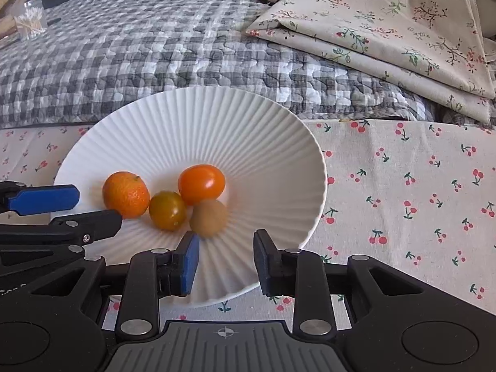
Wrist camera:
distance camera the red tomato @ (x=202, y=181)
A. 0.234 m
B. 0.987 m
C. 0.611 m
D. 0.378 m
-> A
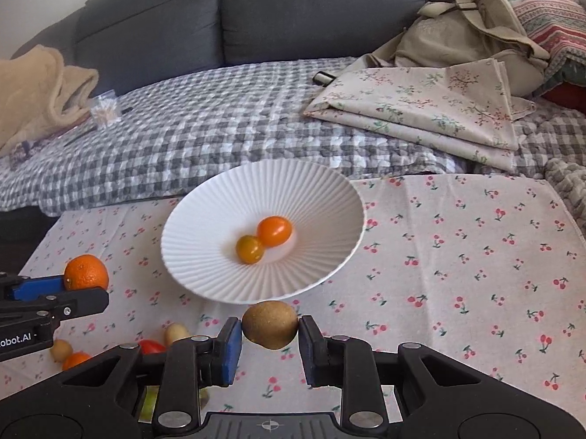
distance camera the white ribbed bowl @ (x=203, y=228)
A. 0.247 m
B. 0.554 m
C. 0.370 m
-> C
